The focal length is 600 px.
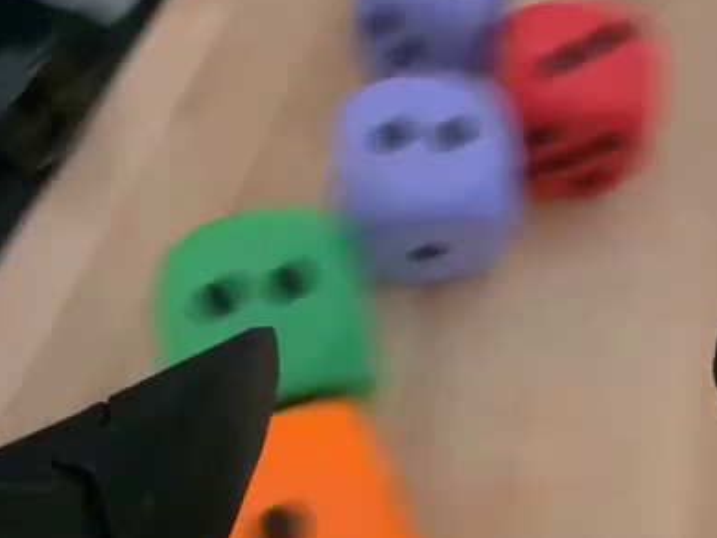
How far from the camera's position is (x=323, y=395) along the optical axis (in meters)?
0.243

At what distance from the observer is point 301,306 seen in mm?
248

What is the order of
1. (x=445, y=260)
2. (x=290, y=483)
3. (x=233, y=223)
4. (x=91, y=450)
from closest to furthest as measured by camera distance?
(x=91, y=450), (x=290, y=483), (x=233, y=223), (x=445, y=260)

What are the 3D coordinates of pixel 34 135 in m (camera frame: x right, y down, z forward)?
(-0.177, -0.074, 0.363)

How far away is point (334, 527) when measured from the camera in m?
0.219

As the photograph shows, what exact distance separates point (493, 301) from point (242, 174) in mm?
167

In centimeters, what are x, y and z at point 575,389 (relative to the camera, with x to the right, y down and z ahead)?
(11.0, 6.1, 30.1)

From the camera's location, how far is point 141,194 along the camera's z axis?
0.382 metres

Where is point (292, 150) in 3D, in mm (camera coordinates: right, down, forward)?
(-39, -72, 380)

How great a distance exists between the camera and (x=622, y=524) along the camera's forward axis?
27.5 cm

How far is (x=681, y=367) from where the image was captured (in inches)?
11.68

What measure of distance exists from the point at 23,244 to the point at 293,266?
206 millimetres

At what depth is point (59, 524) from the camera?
0.061 meters

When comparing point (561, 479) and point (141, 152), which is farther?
point (141, 152)

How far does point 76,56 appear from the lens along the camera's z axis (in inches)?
15.10

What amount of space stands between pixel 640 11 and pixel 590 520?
1.048ft

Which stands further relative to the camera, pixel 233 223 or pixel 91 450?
pixel 233 223

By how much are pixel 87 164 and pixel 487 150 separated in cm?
25.8

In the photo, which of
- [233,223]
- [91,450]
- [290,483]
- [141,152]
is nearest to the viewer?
[91,450]

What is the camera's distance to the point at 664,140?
13.68 inches

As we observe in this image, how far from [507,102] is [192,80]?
0.723 feet

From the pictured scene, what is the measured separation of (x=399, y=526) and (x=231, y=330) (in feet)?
0.317

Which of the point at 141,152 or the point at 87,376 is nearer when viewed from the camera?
the point at 87,376
